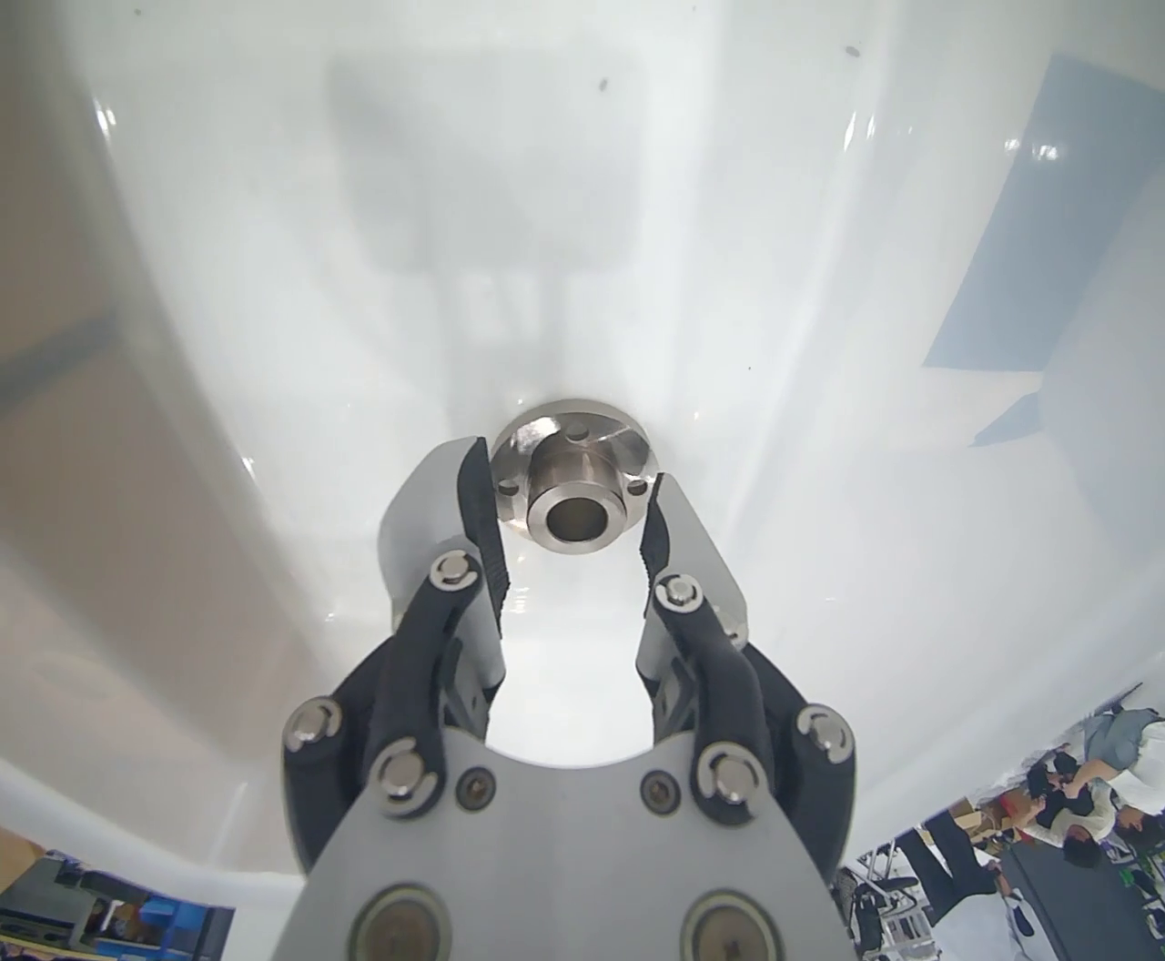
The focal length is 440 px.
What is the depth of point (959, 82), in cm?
8.7
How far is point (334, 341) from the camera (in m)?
0.115
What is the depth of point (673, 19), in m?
0.080
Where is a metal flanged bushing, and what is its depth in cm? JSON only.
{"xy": [572, 465], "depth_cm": 12.6}
